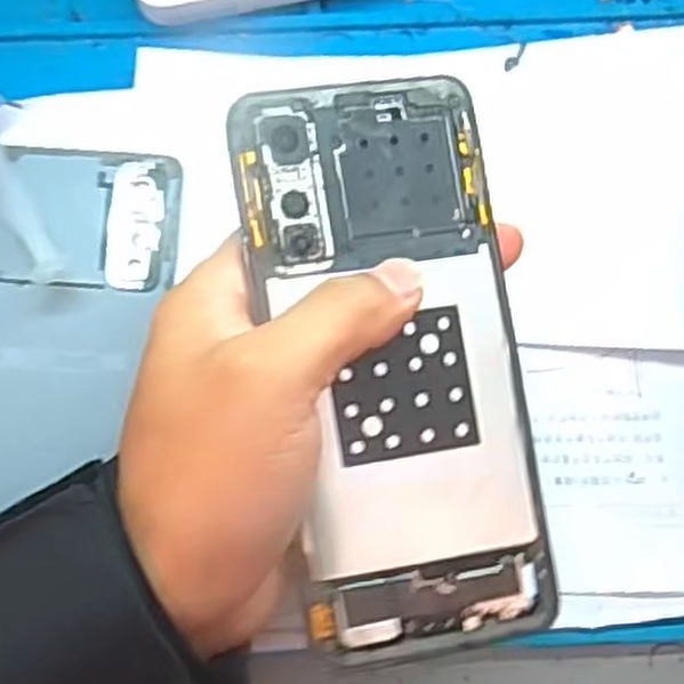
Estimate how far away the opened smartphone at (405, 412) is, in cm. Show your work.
Opposite edges: (342, 86), (439, 650)
Real span across the view: about 16.2 cm
Span in pixels = sqrt((439 - 342)^2 + (650 - 86)^2) = 572 px
Focal length: about 870 px
Distance from the camera = focal length * real span / span in pixels = 870 * 16.2 / 572 = 24.6 cm
